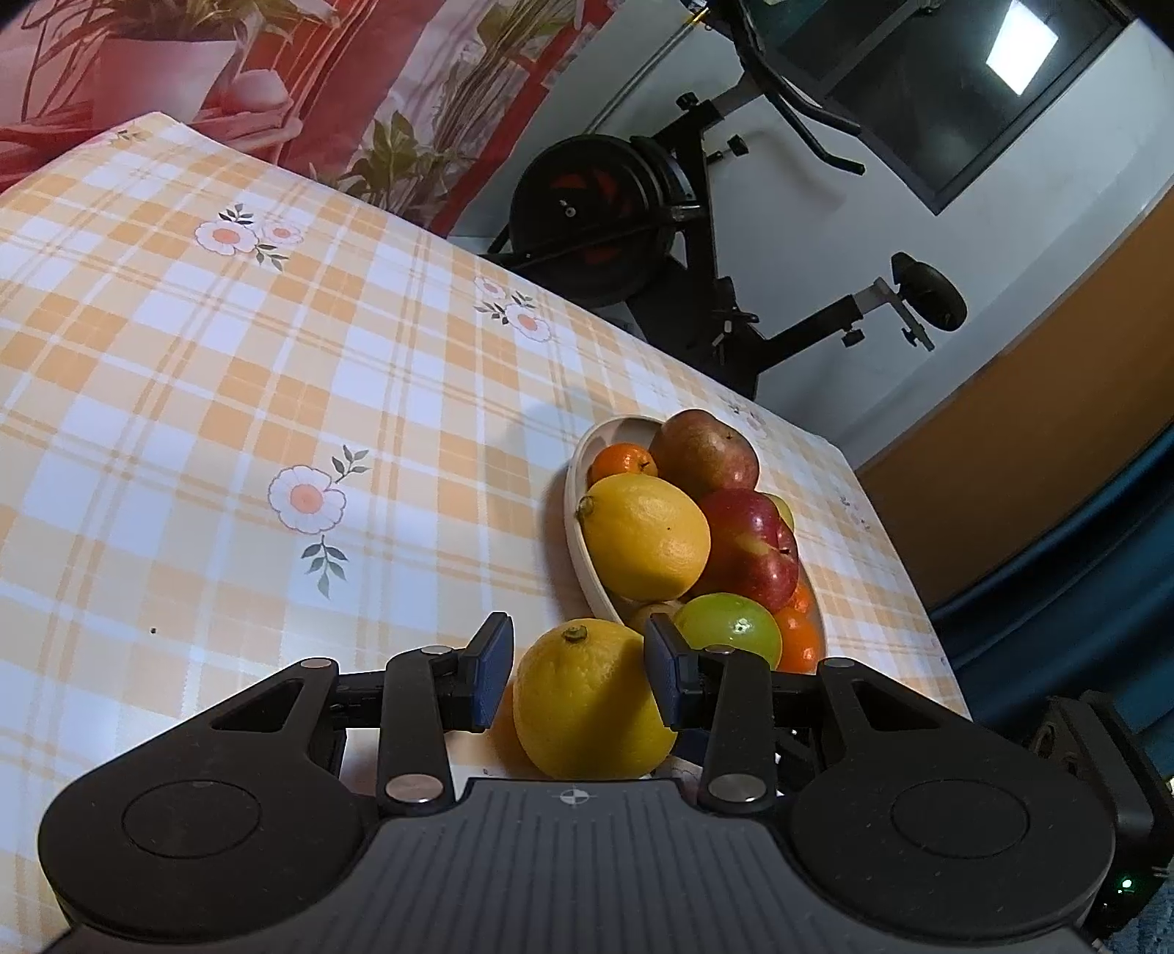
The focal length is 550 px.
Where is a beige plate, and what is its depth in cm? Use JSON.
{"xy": [621, 428], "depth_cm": 30.9}
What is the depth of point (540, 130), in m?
1.29
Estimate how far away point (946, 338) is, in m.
1.18
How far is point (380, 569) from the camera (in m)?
0.19
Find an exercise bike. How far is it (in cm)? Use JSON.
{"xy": [601, 207], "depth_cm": 123.7}
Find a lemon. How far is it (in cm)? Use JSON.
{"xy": [646, 538], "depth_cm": 22.2}
